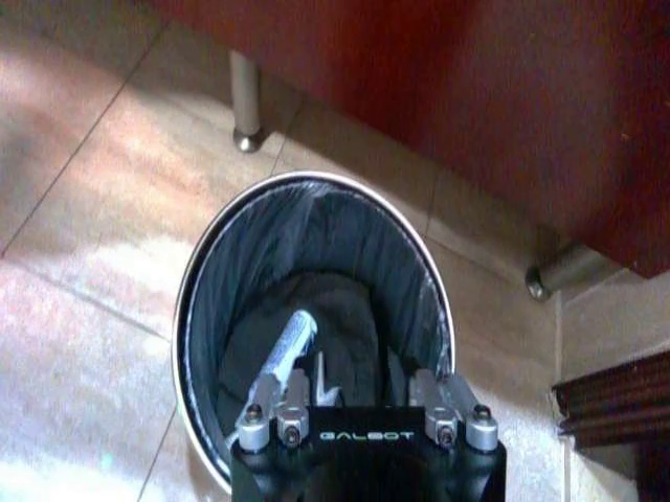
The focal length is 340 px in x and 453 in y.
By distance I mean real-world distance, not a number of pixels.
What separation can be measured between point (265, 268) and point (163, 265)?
0.22 m

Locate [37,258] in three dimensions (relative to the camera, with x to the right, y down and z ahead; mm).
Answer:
(-454, -1, 510)

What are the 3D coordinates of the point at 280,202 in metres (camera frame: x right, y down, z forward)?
(-0.057, -0.042, 0.332)

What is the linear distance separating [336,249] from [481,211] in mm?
417

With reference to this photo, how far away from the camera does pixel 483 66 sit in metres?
0.36

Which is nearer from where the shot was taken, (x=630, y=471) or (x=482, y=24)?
(x=482, y=24)

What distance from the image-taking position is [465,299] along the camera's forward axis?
633 mm

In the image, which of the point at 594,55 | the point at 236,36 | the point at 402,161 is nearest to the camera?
the point at 594,55

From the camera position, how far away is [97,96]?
2.021 ft

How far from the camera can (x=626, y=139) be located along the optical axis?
36.8 centimetres

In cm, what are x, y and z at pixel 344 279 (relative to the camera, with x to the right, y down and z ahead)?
(0.9, 2.0, 45.2)

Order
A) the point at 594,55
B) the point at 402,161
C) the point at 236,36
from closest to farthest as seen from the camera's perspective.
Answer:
the point at 594,55 → the point at 236,36 → the point at 402,161

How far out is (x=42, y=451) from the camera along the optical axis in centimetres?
43.7

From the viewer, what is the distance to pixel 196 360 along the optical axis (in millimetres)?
278

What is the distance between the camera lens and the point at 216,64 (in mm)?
690

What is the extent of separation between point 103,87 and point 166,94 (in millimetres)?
110

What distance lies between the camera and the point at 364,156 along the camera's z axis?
69.1 centimetres

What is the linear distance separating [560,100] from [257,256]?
1.166ft

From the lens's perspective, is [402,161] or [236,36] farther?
[402,161]

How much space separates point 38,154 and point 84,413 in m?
0.34

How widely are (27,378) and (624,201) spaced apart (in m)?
0.80

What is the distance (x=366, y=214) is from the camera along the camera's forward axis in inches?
13.89

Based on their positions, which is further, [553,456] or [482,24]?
[553,456]
